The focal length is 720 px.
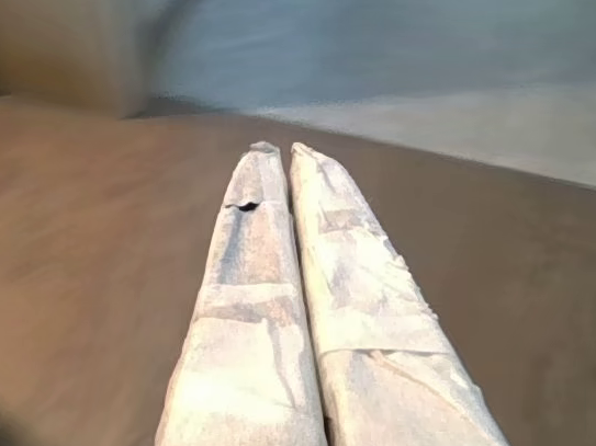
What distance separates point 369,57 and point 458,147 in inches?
10.40

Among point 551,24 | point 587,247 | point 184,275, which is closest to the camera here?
point 184,275

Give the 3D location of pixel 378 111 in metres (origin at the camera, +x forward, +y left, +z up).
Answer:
(1.190, -0.128, 0.185)

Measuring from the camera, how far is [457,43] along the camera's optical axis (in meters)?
1.33

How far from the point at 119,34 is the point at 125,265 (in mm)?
349

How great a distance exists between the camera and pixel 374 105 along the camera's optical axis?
1.20 metres

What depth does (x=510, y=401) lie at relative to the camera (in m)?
0.85

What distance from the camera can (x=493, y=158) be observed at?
112.6cm

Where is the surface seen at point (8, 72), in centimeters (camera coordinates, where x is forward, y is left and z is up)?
(113.2, 48.6, 25.1)

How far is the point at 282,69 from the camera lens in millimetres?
1252

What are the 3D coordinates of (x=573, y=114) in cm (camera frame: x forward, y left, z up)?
(120.7, -44.6, 17.8)

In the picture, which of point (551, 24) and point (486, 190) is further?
point (551, 24)

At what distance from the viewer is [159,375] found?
0.84 m

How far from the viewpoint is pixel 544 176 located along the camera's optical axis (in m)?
1.10

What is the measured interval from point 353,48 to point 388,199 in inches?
15.15

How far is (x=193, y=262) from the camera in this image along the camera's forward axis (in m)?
0.95

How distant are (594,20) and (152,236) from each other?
37.86 inches

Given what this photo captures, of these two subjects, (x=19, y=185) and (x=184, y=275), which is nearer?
(x=184, y=275)

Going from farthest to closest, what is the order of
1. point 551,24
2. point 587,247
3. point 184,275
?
point 551,24
point 587,247
point 184,275

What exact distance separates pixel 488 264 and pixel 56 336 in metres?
0.58

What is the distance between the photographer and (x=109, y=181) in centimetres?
105.1

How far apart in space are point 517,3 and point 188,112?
27.93 inches
